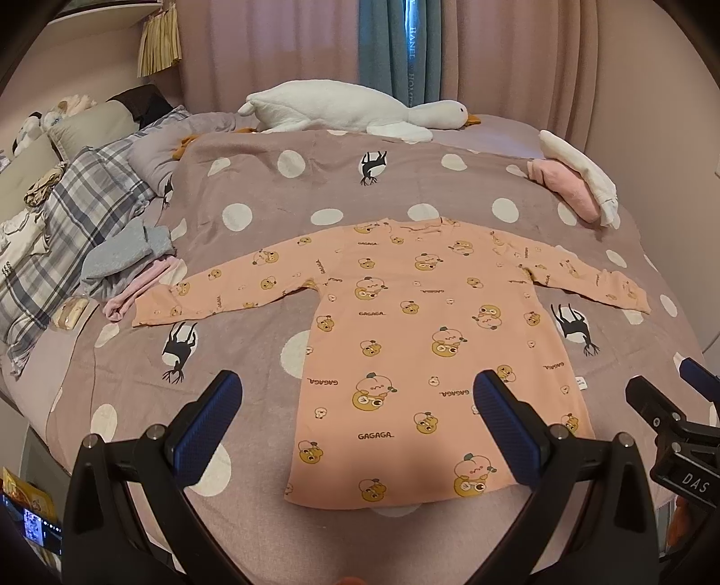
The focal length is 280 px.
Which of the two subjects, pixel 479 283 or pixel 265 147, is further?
pixel 265 147

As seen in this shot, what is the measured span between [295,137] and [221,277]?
0.392 meters

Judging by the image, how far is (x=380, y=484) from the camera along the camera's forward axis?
0.220m

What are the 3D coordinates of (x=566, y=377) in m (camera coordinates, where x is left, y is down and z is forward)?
(-0.271, 0.109, 0.280)

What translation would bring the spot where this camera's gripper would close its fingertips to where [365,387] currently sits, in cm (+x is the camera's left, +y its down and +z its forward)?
(-0.5, 6.8, 16.7)

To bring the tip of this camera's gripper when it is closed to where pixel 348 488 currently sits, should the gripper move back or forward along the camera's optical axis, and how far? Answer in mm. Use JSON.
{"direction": "forward", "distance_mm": 88}

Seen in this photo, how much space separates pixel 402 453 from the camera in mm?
243

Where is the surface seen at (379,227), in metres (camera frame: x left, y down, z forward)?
(-0.035, -0.129, 0.517)

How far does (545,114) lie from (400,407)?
153.7 centimetres

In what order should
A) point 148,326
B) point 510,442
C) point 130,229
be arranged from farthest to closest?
point 130,229 → point 148,326 → point 510,442

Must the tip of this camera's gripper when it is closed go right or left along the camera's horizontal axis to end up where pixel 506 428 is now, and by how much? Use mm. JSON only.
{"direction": "right", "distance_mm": 51}

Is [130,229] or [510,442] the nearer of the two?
[510,442]

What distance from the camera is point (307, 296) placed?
40.4cm

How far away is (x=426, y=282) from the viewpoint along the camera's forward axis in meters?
0.415

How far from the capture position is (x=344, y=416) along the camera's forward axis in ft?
0.894

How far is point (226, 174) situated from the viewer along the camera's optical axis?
21.63 inches

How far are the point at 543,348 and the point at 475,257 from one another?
203 mm

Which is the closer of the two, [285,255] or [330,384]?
[330,384]

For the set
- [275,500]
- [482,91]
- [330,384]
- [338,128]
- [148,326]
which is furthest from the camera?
[482,91]

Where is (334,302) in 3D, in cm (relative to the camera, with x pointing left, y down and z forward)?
(3.7, 1.0, 38.2)

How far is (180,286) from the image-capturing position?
0.423 m

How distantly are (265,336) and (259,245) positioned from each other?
21.5 cm

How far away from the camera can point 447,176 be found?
22.88 inches

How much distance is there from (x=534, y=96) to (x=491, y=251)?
118.5 centimetres

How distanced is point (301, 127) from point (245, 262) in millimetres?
419

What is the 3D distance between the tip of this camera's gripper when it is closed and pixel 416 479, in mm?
178

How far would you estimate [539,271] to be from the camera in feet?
1.370
